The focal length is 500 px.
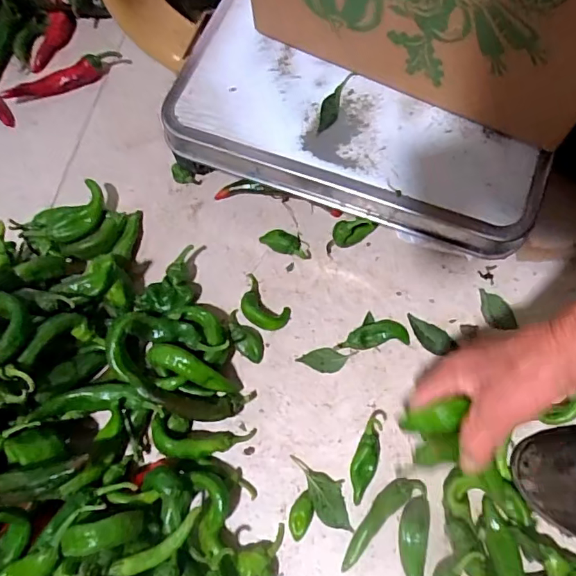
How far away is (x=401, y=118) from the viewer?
42.6 centimetres

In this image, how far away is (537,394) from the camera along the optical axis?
29.7cm

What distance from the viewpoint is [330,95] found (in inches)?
17.16

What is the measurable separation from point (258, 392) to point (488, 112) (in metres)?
0.304

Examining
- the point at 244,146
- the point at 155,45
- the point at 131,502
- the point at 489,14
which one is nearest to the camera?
the point at 489,14

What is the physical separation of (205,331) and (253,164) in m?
0.151

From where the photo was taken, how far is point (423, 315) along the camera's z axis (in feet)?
1.505

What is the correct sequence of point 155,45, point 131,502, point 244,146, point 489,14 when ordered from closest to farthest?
point 489,14 < point 131,502 < point 244,146 < point 155,45

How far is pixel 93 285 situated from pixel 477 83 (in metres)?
0.348

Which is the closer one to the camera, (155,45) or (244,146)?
(244,146)

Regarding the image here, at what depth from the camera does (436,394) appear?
0.352m

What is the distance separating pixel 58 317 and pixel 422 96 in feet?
1.163

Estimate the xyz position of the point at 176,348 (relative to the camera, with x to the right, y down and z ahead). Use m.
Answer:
(-0.091, 0.050, 0.408)

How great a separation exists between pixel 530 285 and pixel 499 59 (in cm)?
20.8

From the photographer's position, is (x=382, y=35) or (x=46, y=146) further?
(x=46, y=146)

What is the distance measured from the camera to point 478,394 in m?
0.318

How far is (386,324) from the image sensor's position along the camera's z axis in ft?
1.471

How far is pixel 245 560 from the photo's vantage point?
38.0cm

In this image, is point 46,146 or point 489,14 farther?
point 46,146

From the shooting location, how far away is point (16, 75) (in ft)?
1.826

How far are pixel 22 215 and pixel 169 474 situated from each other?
0.314 meters

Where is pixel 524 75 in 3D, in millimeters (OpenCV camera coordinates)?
(172, -154, 360)

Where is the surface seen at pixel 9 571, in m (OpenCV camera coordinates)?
(-0.200, 0.204, 0.360)
